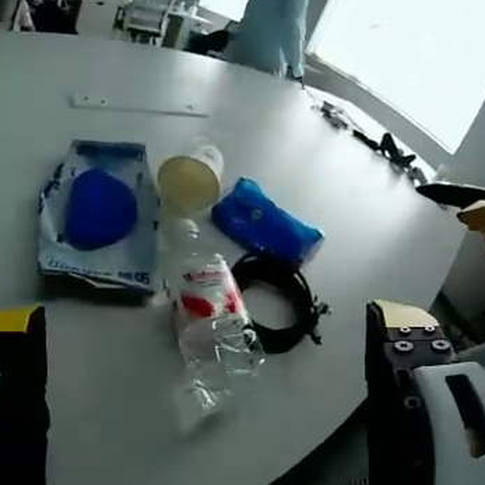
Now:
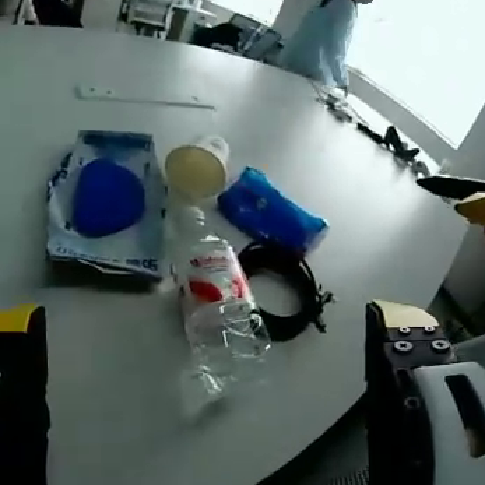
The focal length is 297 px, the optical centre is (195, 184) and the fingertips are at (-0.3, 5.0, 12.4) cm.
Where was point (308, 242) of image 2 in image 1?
[303, 253]
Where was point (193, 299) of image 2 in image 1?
[186, 314]
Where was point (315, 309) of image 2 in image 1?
[310, 321]
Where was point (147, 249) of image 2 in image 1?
[139, 262]
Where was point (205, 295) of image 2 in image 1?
[198, 310]
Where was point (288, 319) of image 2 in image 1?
[283, 331]
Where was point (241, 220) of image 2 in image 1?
[235, 231]
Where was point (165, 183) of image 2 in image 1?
[158, 195]
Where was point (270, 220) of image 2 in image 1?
[265, 231]
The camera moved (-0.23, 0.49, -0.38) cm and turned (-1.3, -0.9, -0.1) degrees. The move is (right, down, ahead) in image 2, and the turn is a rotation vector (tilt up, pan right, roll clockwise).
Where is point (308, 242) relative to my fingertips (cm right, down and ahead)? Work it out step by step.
Same point in image 1: (303, 253)
Lens distortion: small
Corrected for the turn = (303, 253) rotated by (1.3, 0.9, 0.1) degrees = (308, 247)
Parallax in y = 247 - 242 = 5 px, too small to triangulate
Depth by eye ≈ 34.3 cm
Right of the camera ≈ 13.9 cm
Down from the camera ≈ 7.1 cm
Offset = (right, down, depth) - fingertips = (13.9, 7.1, 34.3) - (-0.3, 5.0, 12.4) = (14.2, 2.1, 21.9) cm
Between the fingers? no
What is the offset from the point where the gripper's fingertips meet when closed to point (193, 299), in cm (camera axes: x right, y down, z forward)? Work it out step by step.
Same point in image 1: (186, 314)
Lens distortion: small
Corrected for the turn = (186, 314) rotated by (1.3, 0.9, 0.1) degrees = (191, 306)
Parallax in y = 306 - 299 = 7 px, too small to triangulate
Depth by eye ≈ 21.0 cm
Right of the camera ≈ -0.2 cm
Down from the camera ≈ 8.6 cm
Offset = (right, down, depth) - fingertips = (-0.2, 8.6, 21.0) - (-0.3, 5.0, 12.4) = (0.1, 3.6, 8.6) cm
Between the fingers? no
